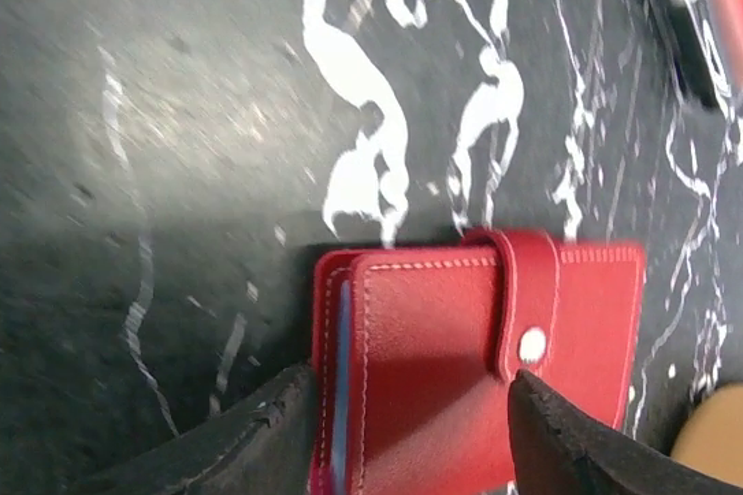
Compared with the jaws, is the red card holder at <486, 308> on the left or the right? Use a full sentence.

For alignment with the red card holder at <486, 308>, the direction of travel is right.

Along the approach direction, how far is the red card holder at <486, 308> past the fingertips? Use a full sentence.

The forward offset of the red card holder at <486, 308> from the gripper's fingertips along the tool axis is 1.5 cm.

